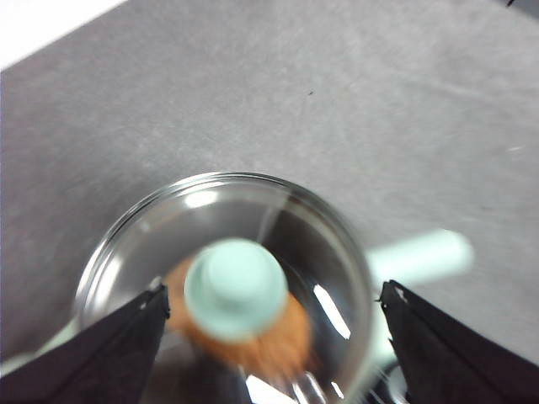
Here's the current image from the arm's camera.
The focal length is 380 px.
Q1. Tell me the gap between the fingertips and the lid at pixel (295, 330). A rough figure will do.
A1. 4 inches

